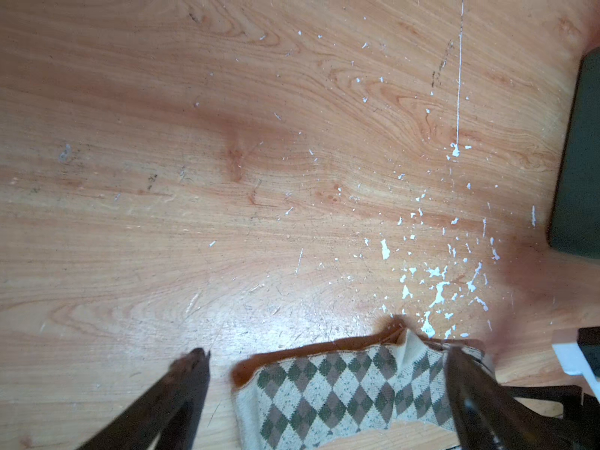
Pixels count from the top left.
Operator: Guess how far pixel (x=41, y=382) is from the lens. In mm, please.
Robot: It's about 188 millimeters away.
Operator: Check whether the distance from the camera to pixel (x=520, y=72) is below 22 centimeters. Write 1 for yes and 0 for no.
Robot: 0
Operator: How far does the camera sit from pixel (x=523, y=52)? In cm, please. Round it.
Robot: Looks like 29 centimeters.
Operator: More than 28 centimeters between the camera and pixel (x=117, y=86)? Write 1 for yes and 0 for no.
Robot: 0
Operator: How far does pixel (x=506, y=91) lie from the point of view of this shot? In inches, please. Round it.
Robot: That's 11 inches.
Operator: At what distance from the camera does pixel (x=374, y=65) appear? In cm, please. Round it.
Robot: It's about 24 centimeters away.
